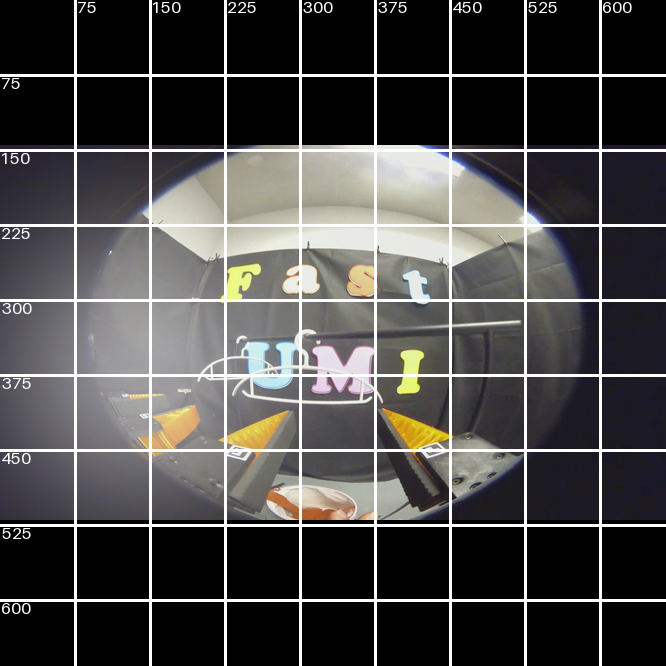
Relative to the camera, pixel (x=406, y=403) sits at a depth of 83 centimeters.
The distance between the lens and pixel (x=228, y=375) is 84 centimeters.
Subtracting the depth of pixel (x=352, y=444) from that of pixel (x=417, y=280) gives 27 centimeters.
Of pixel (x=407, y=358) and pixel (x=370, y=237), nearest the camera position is pixel (x=407, y=358).
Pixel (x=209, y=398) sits 78 centimeters from the camera.
